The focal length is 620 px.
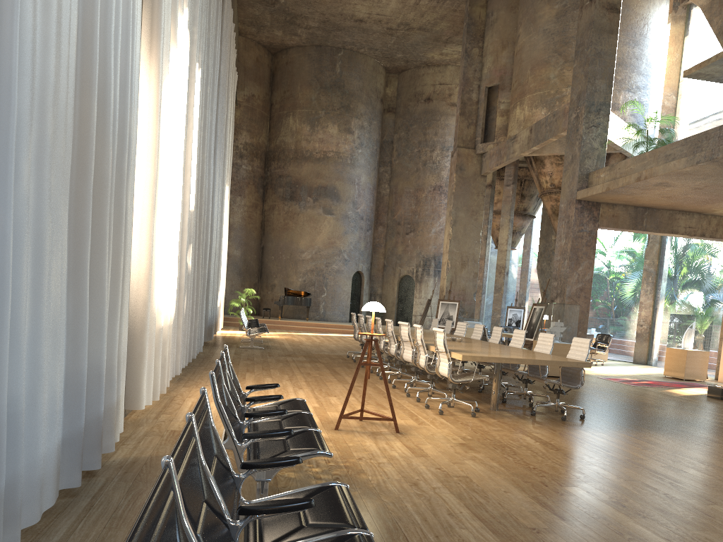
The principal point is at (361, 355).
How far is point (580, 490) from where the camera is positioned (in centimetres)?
461

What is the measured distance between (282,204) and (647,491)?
23.4 meters

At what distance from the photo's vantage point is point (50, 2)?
9.06ft

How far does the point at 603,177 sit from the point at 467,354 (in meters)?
7.98

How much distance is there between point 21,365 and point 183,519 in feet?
4.98

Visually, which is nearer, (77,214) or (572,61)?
(77,214)

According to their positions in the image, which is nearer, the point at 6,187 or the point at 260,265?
the point at 6,187

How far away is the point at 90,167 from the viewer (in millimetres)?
3425

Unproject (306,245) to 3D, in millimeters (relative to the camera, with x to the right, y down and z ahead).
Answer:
(-2296, -4572, 26033)

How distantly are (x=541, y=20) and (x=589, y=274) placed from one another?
319 inches

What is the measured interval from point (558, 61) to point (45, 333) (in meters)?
17.2

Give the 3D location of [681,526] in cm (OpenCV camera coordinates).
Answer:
(203, 109, 394)

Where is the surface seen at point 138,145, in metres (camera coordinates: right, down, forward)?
(-2.06, -1.94, 5.74)

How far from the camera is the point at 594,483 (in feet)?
15.9

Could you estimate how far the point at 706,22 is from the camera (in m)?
24.0

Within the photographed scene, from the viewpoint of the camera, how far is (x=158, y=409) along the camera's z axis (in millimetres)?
6459

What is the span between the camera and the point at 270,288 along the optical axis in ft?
88.0

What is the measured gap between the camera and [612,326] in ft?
124

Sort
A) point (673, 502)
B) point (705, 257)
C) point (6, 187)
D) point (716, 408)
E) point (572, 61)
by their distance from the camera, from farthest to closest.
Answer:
point (705, 257) → point (572, 61) → point (716, 408) → point (673, 502) → point (6, 187)

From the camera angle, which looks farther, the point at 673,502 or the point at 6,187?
the point at 673,502

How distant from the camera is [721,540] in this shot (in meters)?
3.74

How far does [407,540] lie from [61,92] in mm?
2873

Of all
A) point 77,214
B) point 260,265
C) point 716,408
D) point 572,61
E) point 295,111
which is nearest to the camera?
point 77,214
